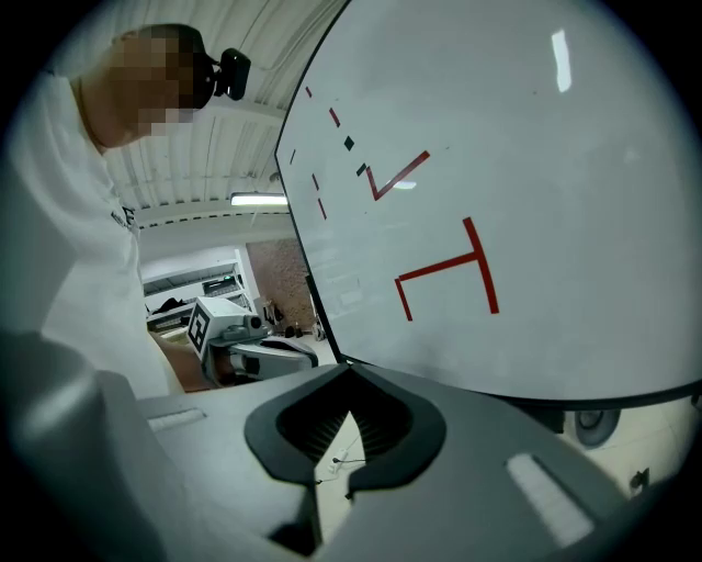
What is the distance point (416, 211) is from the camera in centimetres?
21.9

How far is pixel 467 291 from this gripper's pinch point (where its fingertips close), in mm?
185

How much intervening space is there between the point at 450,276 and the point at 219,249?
465.1cm

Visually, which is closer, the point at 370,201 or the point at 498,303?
the point at 498,303

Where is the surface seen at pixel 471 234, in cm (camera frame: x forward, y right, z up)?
(17.1, 14.4, 5.5)

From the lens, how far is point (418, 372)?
29.6cm

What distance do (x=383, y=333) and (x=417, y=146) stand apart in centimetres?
34.6

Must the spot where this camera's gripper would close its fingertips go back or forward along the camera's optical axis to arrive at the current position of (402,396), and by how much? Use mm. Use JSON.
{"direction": "back", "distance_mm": 42}

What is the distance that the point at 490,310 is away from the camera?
0.17 metres

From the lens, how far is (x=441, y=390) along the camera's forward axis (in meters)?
0.06

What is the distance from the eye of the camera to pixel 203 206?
168.8 cm

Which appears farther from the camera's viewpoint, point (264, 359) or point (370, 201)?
point (370, 201)

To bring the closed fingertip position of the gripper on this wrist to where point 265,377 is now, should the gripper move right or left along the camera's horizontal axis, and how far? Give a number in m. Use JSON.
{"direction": "left", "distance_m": 0.087}

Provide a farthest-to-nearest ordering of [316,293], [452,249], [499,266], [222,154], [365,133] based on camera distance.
[222,154] > [316,293] > [365,133] > [452,249] > [499,266]

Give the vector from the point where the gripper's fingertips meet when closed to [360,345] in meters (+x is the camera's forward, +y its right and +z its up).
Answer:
(0.336, 0.031, -0.130)

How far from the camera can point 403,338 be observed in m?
0.31

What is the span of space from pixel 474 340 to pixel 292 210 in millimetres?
641

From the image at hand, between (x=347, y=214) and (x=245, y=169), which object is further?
(x=245, y=169)

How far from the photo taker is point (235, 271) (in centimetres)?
198.8

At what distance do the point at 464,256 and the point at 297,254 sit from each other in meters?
3.54

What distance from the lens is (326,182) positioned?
36.5 cm

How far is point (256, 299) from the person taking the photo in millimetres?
4401

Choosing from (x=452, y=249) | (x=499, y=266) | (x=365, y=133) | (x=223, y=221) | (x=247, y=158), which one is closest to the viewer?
(x=499, y=266)

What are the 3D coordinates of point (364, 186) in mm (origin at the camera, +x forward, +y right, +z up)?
(279, 24, 172)

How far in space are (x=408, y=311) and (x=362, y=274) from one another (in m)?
0.12

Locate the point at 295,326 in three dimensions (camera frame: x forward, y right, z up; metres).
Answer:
(3.867, -1.381, -1.156)

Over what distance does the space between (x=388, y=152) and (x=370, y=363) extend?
1.586 feet
